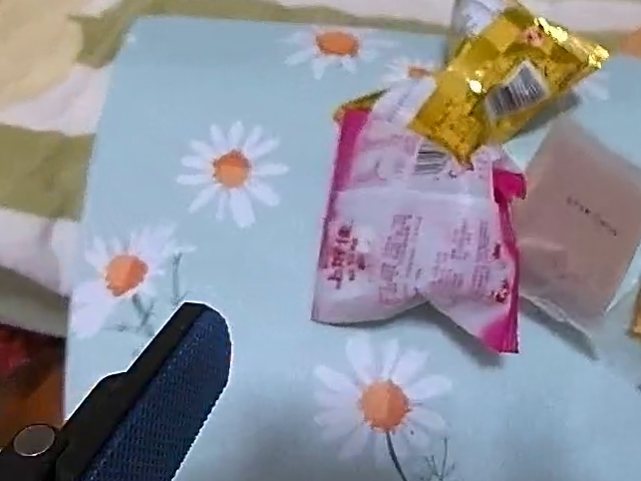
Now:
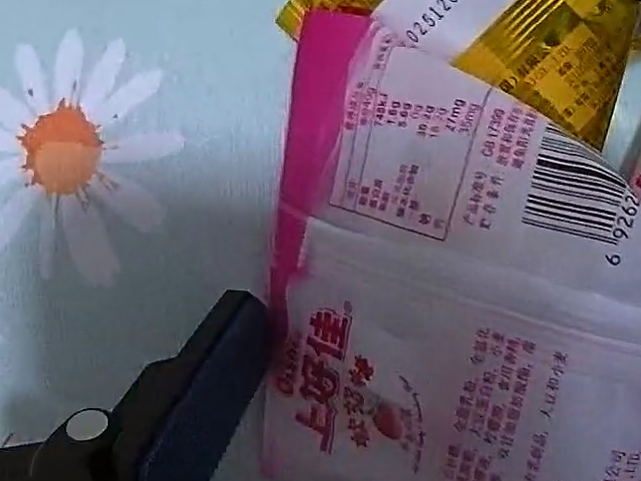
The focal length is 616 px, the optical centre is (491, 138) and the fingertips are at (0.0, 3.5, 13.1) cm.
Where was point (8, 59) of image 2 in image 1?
[206, 130]
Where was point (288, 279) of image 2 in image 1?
[330, 219]
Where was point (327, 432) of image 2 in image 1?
[340, 280]
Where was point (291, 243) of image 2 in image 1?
[334, 203]
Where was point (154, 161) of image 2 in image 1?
[274, 175]
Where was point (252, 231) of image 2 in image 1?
[318, 205]
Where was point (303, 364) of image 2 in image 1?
[332, 251]
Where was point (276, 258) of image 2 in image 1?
[327, 212]
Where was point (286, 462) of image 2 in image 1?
[322, 303]
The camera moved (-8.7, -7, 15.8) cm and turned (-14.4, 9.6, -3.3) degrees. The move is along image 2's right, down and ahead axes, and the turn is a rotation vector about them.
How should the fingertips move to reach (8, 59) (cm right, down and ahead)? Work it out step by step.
Match in image 1: (206, 130)
Lens distortion: too large to triangulate
Depth ≈ 11.7 cm
Right of the camera ≈ -12.0 cm
Down from the camera ≈ -1.9 cm
Offset = (right, down, depth) − fingertips = (-12.0, -1.9, 11.7) − (0.0, 3.5, 13.1) = (-12.0, -5.4, -1.4) cm
Between the fingers? no
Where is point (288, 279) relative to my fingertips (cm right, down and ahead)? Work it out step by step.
Match in image 1: (330, 219)
Lens distortion: significant, but it mostly cancels in the depth
With the camera's turn undone = (330, 219) rotated by (14.4, -9.6, 3.3) degrees = (213, 50)
Disparity in y = 50 − 279 = -229 px
Pixels from centre = 50 − 138 = -88 px
Depth = (focal length × move down − pixels from centre × move ahead) ÷ disparity = (616 × (-7) − (-88) × 15.8) ÷ (-229) = (-4312 − (-1390.4)) ÷ (-229) = -2921.6 ÷ (-229) = 12.8 cm
Right of the camera ≈ -4.5 cm
Down from the camera ≈ 3.1 cm
Offset = (right, down, depth) − fingertips = (-4.5, 3.1, 12.8) − (0.0, 3.5, 13.1) = (-4.5, -0.4, -0.3) cm
Between the fingers? maybe
